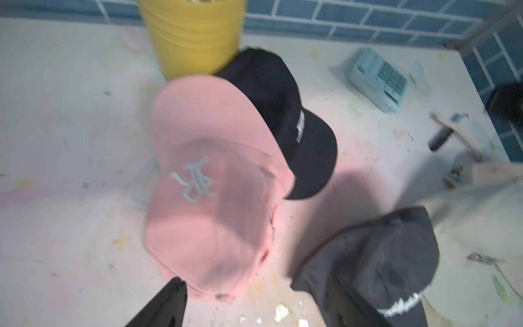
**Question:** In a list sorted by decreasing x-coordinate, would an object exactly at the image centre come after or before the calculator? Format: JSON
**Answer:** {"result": "after"}

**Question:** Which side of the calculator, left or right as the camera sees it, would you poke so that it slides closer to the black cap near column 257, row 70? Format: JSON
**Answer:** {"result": "right"}

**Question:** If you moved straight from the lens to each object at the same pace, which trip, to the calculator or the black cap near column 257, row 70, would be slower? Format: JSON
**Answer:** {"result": "the calculator"}

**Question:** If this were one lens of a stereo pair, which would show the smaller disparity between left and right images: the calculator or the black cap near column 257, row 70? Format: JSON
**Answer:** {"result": "the calculator"}

